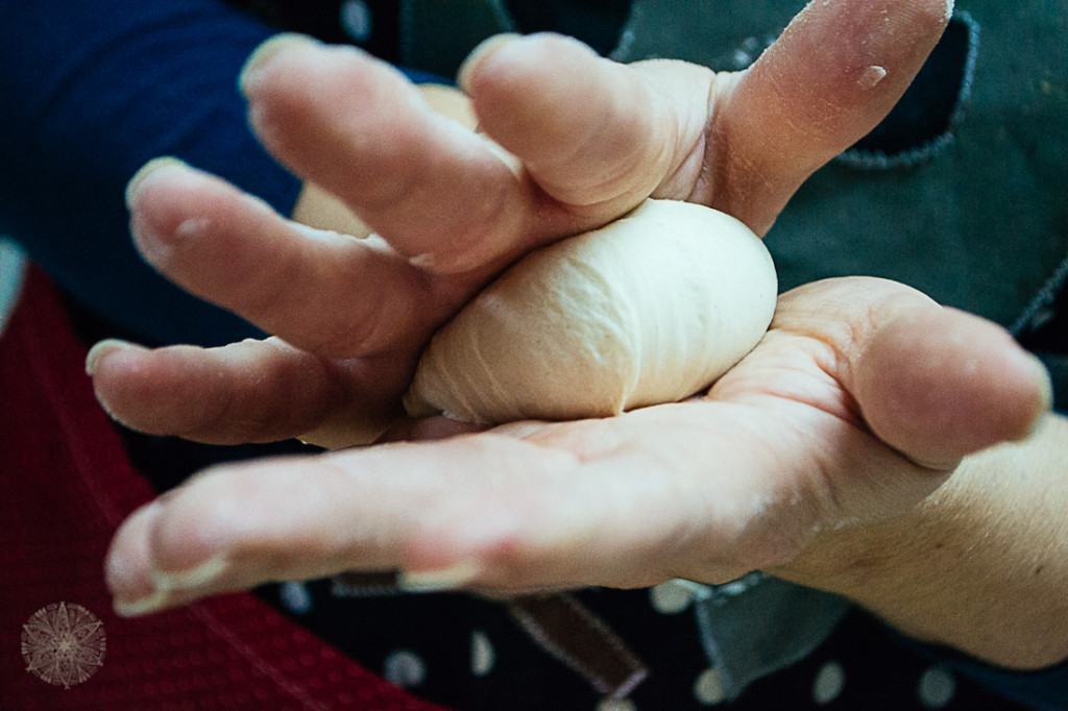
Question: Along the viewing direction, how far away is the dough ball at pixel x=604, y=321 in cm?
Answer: 18.8 centimeters

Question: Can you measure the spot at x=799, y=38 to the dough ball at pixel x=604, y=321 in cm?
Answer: 7.1 centimeters

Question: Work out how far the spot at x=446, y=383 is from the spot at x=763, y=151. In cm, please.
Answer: 8.8 centimeters

